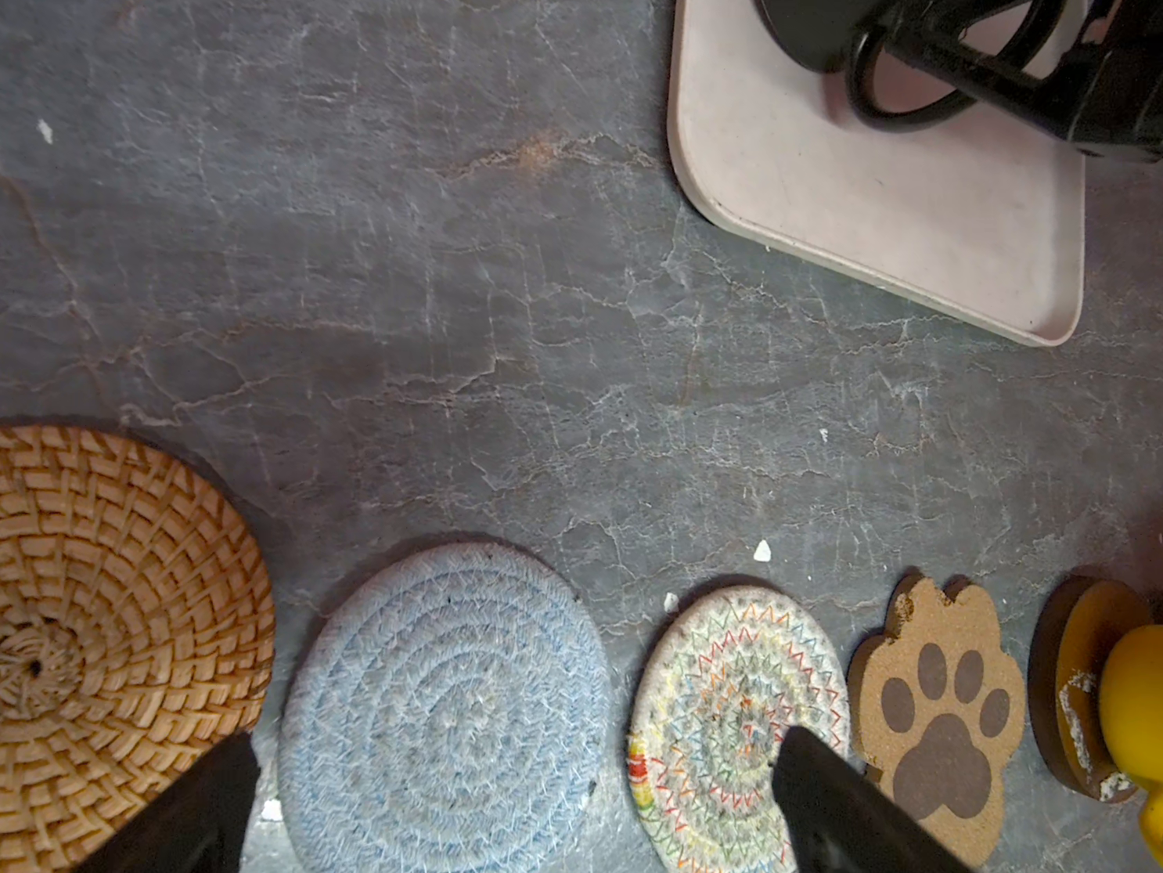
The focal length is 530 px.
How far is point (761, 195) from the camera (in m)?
0.224
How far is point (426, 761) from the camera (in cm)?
16.0
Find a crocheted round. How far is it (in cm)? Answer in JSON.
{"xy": [445, 705], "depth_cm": 16.3}
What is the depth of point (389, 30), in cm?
17.4
